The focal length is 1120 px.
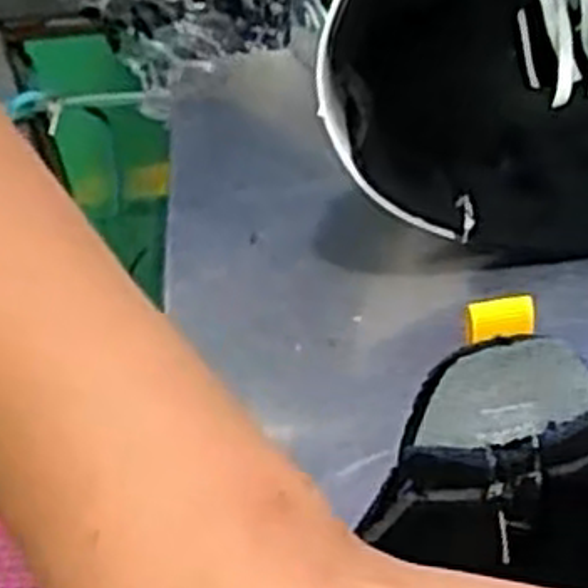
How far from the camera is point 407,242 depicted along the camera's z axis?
42.0 cm

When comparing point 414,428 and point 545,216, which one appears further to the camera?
point 545,216

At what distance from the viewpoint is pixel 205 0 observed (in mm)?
557

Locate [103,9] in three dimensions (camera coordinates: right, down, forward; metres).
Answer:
(-0.096, -0.145, 0.579)

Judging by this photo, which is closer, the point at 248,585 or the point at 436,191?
the point at 248,585

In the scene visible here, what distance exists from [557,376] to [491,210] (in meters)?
0.14

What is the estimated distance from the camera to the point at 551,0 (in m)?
0.40

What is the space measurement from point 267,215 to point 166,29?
0.17 metres

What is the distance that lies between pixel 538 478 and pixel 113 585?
5.19 inches

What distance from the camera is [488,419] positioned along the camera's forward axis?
0.27 metres

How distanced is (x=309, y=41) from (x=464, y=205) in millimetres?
166

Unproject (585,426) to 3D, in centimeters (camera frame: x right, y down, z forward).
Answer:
(7.1, 3.2, 27.1)

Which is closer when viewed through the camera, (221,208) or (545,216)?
(545,216)

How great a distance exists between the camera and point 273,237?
1.428ft

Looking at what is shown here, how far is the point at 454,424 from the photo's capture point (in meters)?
0.27

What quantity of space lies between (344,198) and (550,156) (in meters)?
0.08

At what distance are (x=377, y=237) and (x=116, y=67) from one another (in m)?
0.24

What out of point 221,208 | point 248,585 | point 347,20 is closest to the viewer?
point 248,585

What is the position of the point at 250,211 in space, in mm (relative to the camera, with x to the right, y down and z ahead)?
(-17, -33, 447)

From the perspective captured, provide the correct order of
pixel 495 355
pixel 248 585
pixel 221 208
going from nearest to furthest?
pixel 248 585
pixel 495 355
pixel 221 208

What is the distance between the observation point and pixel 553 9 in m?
0.40

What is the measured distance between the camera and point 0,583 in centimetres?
63.9

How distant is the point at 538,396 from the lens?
0.27 metres
